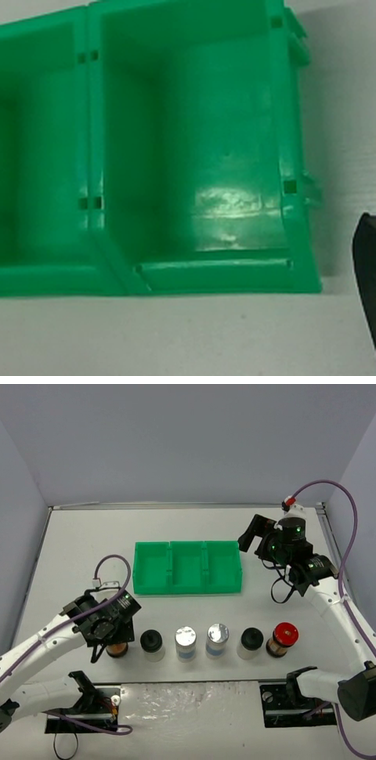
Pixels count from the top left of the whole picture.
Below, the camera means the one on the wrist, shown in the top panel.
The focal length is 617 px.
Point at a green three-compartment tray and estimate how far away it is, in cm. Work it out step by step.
Position in the image: (188, 271)
Edges: (60, 12), (66, 296)
Span in pixels = sqrt((66 - 60)^2 + (296 - 12)^2) = 284 px
Actual span ≈ 18.4 cm
Depth = focal length * actual span / span in pixels = 617 * 18.4 / 284 = 40.0 cm
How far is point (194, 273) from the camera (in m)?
0.363
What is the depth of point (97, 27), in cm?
37.1
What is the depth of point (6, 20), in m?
0.506
